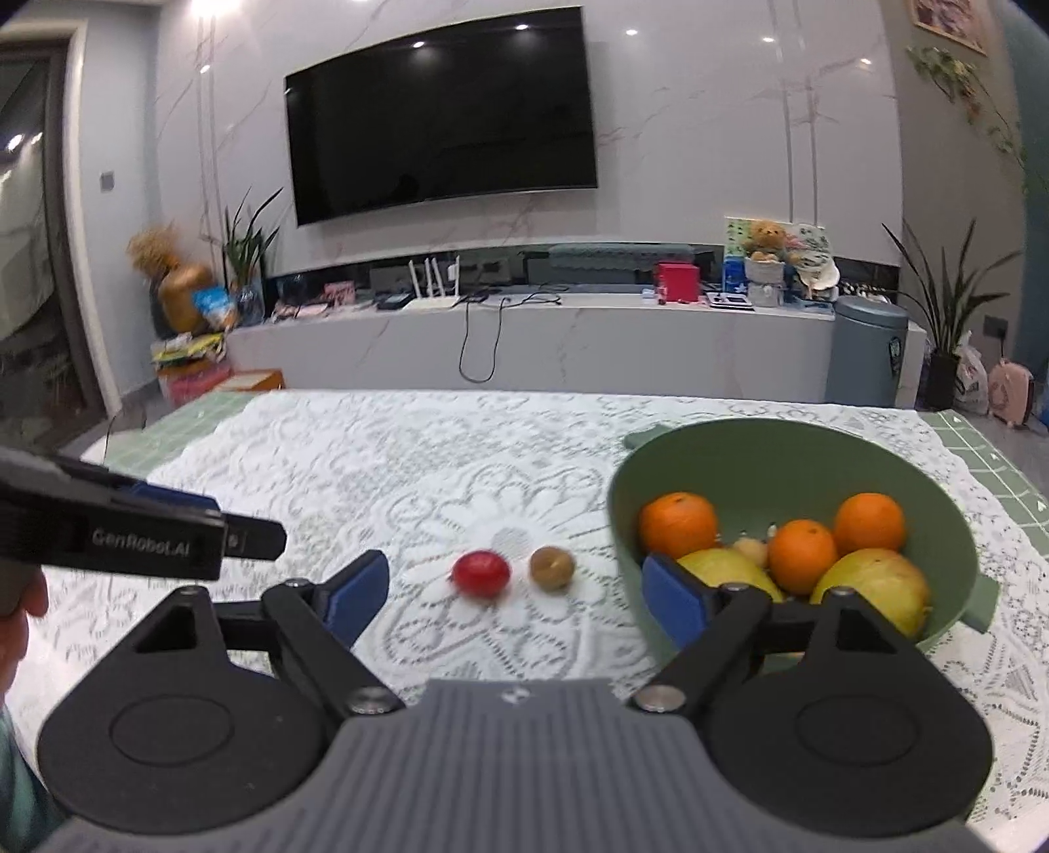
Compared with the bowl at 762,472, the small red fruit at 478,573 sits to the left in the photo.
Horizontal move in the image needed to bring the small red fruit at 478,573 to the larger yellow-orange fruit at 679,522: right.
